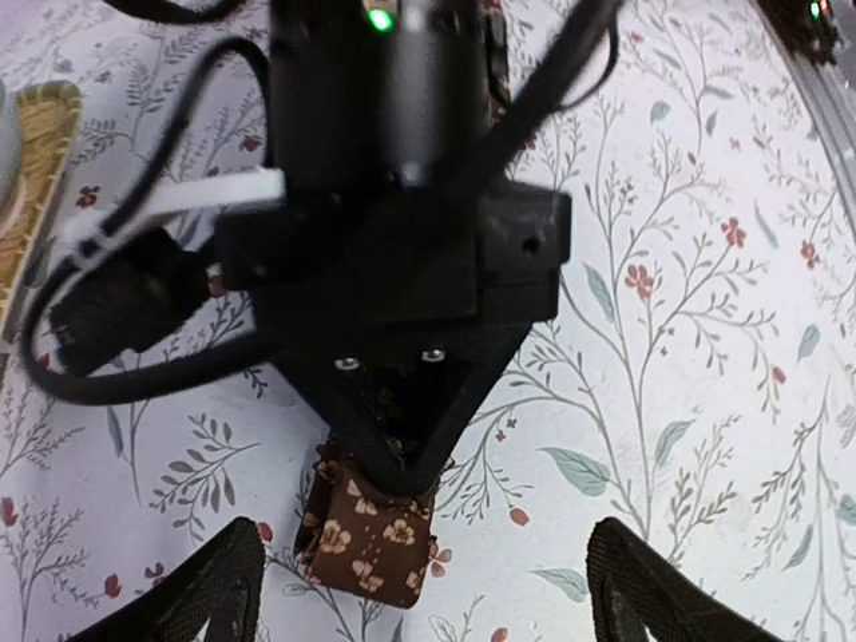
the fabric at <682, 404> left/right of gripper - Right
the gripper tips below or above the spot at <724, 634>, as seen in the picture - Above
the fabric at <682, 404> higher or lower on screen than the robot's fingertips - Higher
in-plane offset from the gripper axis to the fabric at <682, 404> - Right: 11.2 centimeters, then down: 2.3 centimeters
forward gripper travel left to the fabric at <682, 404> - 7.8 centimeters
